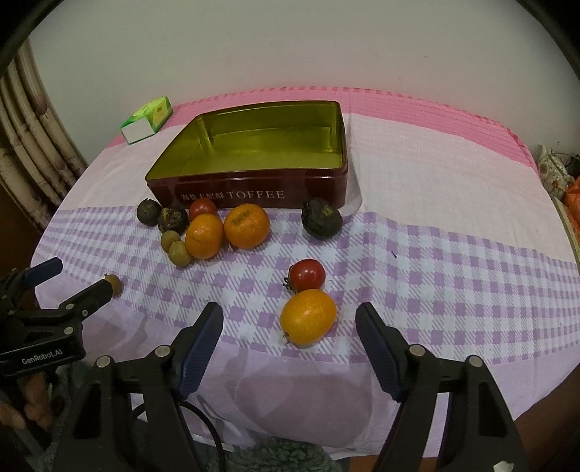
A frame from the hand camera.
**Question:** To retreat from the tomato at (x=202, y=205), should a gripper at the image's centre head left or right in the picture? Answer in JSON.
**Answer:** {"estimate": "right"}

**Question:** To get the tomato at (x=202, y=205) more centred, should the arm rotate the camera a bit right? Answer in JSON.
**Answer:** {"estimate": "no"}

